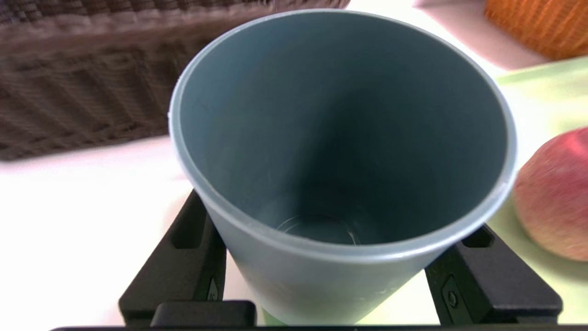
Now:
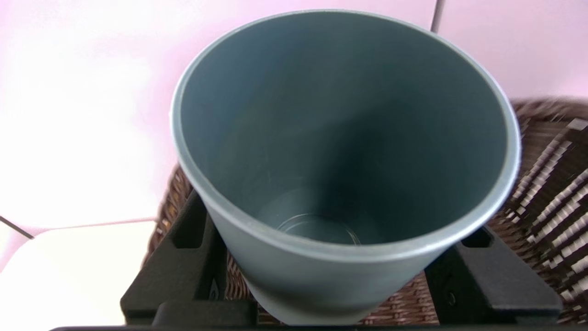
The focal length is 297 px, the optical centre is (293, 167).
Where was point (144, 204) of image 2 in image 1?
out of view
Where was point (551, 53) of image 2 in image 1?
out of view
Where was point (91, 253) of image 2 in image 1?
out of view
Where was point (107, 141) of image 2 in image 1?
out of view
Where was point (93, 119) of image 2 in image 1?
out of view
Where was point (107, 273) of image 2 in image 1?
out of view
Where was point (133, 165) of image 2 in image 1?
out of view
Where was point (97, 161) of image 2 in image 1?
out of view
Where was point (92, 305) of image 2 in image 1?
out of view
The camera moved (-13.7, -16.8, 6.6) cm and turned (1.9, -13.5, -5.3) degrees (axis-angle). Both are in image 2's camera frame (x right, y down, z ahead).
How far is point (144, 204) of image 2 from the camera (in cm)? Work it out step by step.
Same point in image 1: out of view, so can't triangulate
Depth: about 30.0 cm
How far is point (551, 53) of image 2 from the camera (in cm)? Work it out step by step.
Same point in image 1: out of view, so can't triangulate
Depth: about 19.4 cm
